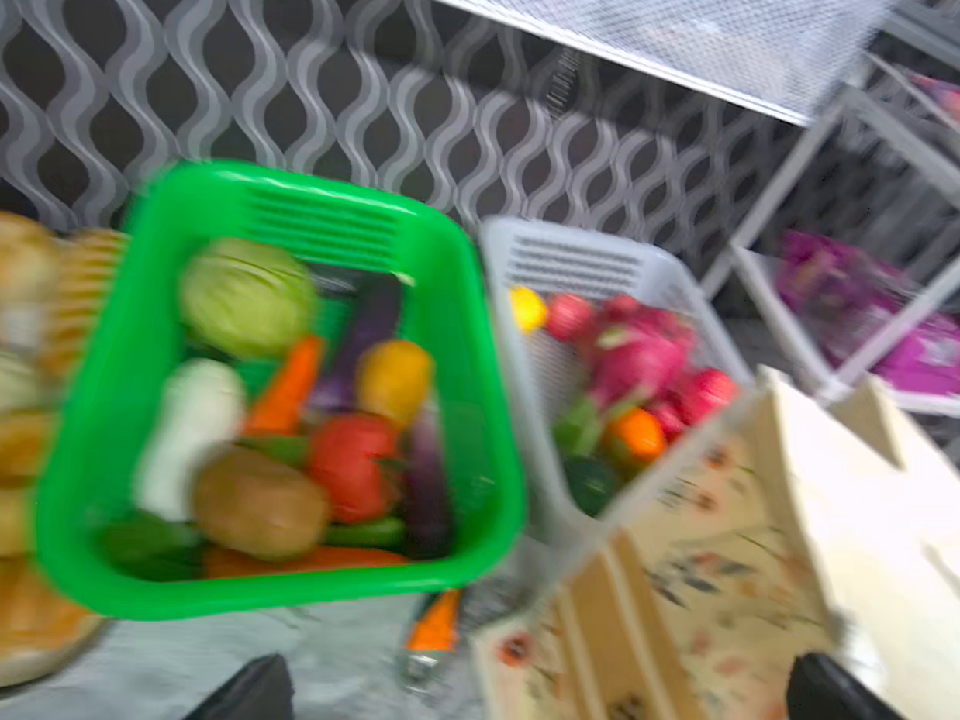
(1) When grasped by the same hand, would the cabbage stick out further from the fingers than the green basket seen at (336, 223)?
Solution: no
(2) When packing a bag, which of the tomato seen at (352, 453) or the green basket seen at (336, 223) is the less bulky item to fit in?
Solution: the tomato
